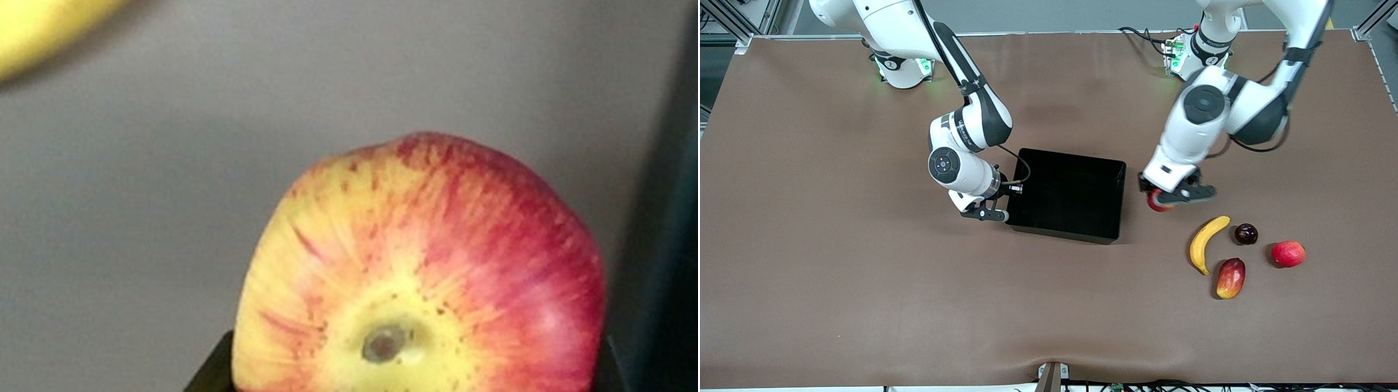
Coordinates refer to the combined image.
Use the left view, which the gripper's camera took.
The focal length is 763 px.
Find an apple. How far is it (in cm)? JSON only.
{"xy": [418, 355], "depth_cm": 12.4}
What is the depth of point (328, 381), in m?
0.125
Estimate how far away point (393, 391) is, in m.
0.124
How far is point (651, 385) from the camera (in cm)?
35.3
